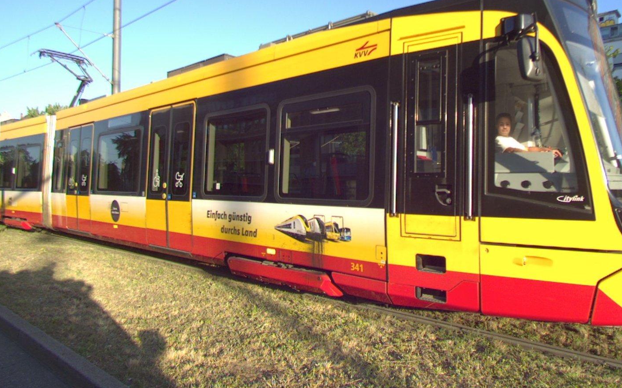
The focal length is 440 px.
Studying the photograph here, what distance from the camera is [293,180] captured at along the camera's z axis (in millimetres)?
8904

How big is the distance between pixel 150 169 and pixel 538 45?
6.83 meters

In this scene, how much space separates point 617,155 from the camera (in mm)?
4908

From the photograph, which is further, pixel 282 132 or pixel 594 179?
pixel 282 132

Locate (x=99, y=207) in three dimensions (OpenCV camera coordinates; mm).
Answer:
(-4411, 272, 9471)

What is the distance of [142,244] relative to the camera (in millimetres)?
8379

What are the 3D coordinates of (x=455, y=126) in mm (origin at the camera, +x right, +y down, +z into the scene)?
(1362, -620, 4048)

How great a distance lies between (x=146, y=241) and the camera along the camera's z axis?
8007 mm

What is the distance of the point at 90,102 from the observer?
1001 cm

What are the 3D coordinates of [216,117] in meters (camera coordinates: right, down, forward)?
(-1.40, -1.12, 6.62)

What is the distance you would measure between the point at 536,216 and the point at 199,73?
17.3ft

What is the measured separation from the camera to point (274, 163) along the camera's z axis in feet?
19.4

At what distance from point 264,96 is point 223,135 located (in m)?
3.74

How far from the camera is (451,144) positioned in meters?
4.14

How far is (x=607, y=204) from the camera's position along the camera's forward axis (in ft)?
11.2

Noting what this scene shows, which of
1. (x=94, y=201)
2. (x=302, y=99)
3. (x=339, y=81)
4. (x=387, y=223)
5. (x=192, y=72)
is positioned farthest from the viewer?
(x=94, y=201)

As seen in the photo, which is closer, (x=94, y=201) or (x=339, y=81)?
(x=339, y=81)

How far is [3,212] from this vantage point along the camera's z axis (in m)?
14.1

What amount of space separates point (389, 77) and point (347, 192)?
1262 millimetres

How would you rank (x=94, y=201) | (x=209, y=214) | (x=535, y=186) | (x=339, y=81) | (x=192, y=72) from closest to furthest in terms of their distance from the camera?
(x=535, y=186), (x=339, y=81), (x=209, y=214), (x=192, y=72), (x=94, y=201)

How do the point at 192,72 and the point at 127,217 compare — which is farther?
the point at 127,217

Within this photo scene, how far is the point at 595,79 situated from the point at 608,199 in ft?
7.34

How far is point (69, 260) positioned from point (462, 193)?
7470mm
